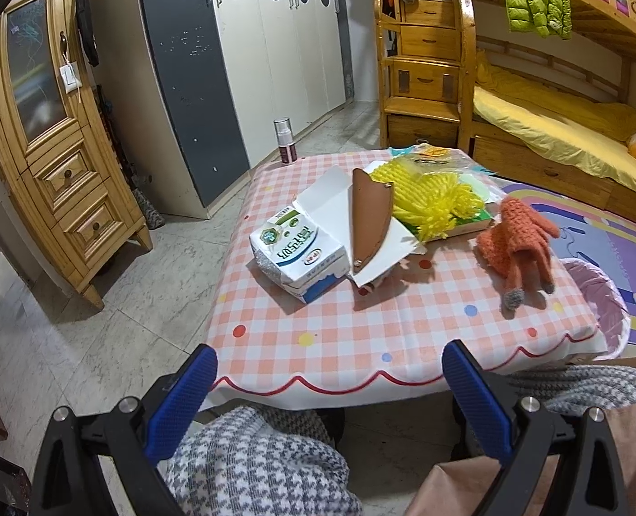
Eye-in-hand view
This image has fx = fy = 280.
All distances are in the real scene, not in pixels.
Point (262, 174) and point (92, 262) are 84.1 cm apart.
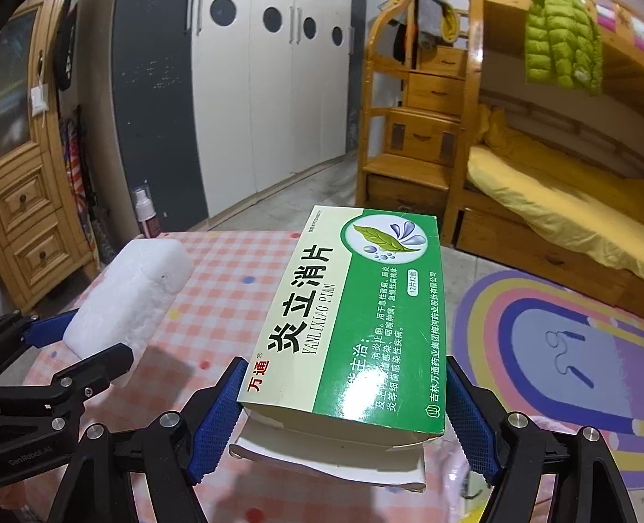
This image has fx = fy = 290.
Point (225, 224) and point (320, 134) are 106.9 cm apart.
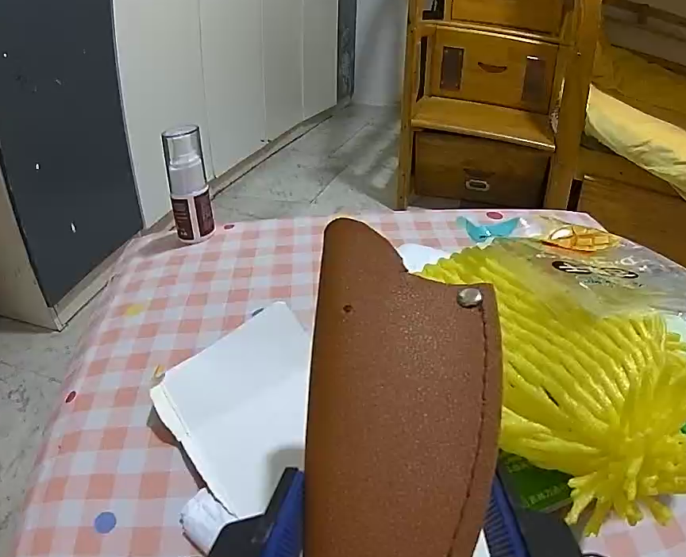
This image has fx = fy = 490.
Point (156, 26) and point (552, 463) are 135.4 cm apart.
